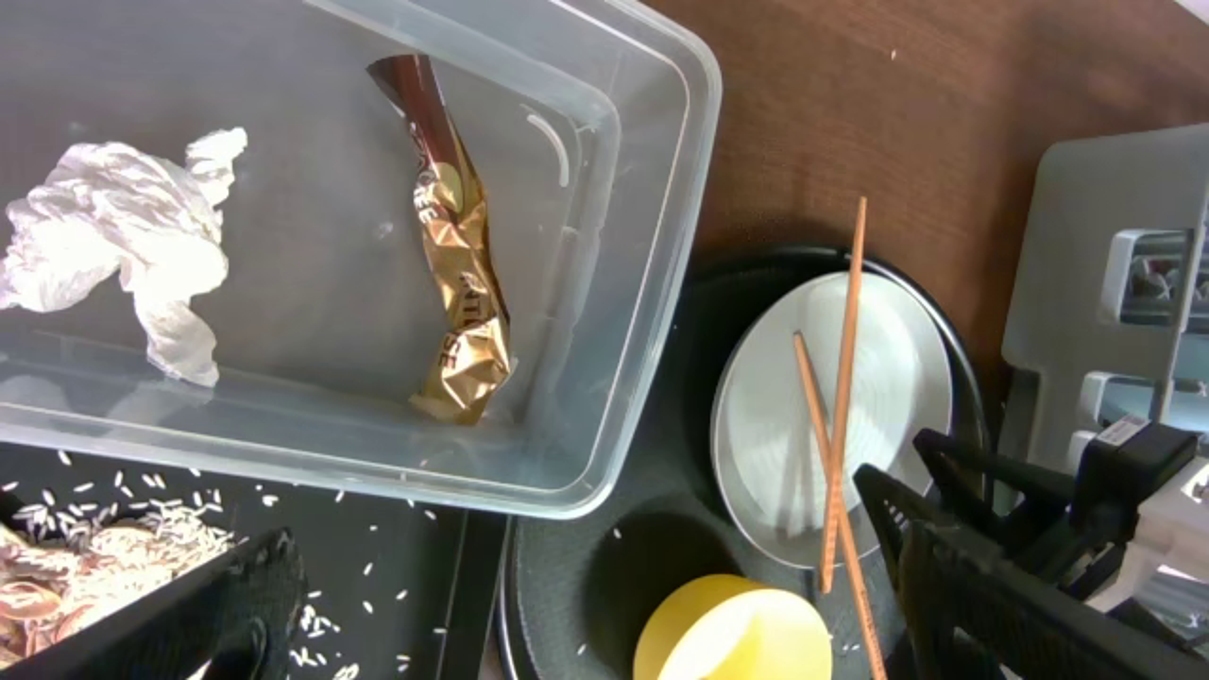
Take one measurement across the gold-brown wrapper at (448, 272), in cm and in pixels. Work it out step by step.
Physical span ≈ 15.7 cm
Edges: (420, 55), (468, 424)
Apparent span = √((468 - 420)² + (424 - 55)²) = 372 px
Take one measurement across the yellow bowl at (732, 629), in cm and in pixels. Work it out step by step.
Physical span ≈ 10.4 cm
Edges: (645, 627), (824, 627)
Apparent span = 824 - 645 = 179 px
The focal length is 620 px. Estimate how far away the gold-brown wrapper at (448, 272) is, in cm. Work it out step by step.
Distance from the camera = focal length · physical span / apparent span = 620 · 15.7 / 372 = 26.2 cm
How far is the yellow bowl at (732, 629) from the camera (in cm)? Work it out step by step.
Distance from the camera = focal length · physical span / apparent span = 620 · 10.4 / 179 = 36.0 cm
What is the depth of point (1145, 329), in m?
0.39
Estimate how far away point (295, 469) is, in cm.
19.1
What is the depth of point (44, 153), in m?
0.24
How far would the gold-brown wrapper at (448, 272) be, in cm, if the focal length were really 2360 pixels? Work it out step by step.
Distance from the camera = focal length · physical span / apparent span = 2360 · 15.7 / 372 = 99.6 cm
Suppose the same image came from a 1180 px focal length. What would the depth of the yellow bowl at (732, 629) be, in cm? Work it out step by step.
Distance from the camera = focal length · physical span / apparent span = 1180 · 10.4 / 179 = 68.6 cm
